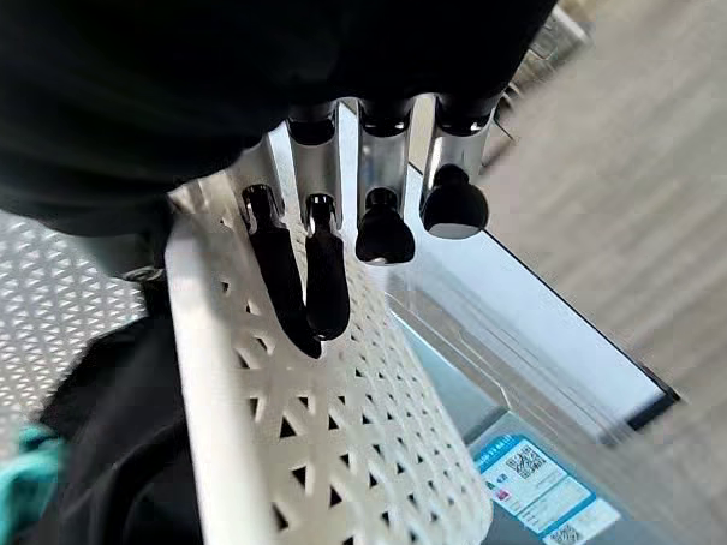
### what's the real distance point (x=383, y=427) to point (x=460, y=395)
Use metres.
0.220 m

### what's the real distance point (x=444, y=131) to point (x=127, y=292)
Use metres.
0.202 m

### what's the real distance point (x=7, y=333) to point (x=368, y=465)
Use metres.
0.245 m

